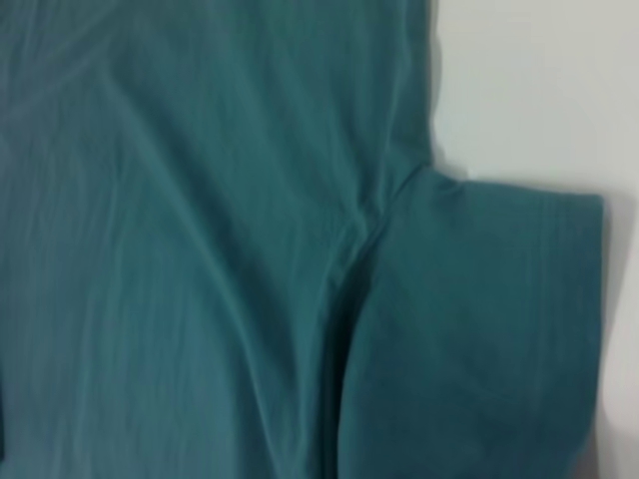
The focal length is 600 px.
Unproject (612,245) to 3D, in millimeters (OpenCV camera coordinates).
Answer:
(100, 1, 214)

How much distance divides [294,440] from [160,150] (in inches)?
8.33

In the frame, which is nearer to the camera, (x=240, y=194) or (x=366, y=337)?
(x=366, y=337)

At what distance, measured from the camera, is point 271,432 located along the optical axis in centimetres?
27.5

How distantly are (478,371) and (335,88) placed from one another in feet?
0.52

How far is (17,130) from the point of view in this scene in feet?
1.73

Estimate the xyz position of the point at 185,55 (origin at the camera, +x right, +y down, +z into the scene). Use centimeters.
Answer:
(-9.2, -12.2, 39.9)

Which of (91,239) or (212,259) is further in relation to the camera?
(91,239)

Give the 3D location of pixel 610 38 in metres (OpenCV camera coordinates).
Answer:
(0.107, -0.077, 0.230)

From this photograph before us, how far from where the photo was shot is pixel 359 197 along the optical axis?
0.916ft

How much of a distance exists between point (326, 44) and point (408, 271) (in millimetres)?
137

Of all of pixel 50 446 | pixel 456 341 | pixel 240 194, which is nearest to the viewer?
pixel 456 341

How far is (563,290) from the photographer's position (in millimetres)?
217

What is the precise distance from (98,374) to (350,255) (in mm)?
193

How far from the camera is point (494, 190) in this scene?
9.51 inches

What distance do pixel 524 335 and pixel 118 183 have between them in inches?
11.55

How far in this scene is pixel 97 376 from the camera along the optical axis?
37.1cm

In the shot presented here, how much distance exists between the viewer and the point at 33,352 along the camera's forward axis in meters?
0.42

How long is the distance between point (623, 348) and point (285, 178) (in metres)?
0.18

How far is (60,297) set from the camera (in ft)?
1.38

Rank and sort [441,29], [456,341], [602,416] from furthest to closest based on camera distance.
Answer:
[441,29]
[456,341]
[602,416]

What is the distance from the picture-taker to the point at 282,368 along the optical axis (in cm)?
28.2

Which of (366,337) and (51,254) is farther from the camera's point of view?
(51,254)
